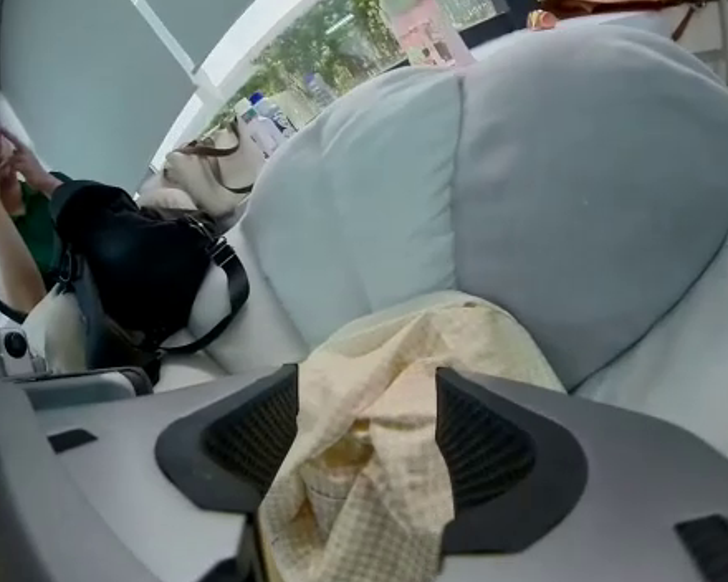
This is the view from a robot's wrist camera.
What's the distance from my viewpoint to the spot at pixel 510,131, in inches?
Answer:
5.8 in from the camera.
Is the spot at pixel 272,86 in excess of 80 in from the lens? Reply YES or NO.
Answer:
NO.
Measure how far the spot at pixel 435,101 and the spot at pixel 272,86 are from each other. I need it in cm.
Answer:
That's roughly 96.3 cm.
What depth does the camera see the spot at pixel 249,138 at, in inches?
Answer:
About 22.6 in.
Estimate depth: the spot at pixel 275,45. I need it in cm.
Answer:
Roughly 63.3 cm.
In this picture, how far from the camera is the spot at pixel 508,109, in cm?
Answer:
It's about 14.6 cm away.
